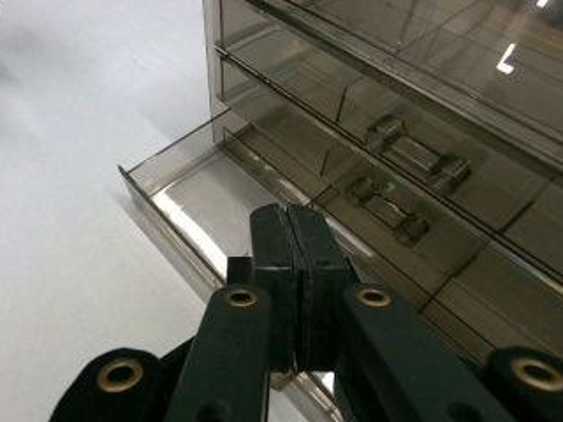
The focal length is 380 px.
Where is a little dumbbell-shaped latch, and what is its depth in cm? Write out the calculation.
Location: (446, 171)
Edge pixels: (371, 127), (463, 182)
Size in pixels = √((463 - 371)² + (182 - 127)²) = 107 px
Real size ≈ 3.4 cm
Distance = focal length · real size / size in pixels = 380 · 3.4 / 107 = 12.1 cm
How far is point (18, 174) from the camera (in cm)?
23.3
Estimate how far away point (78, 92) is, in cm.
28.0
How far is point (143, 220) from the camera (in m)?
0.215
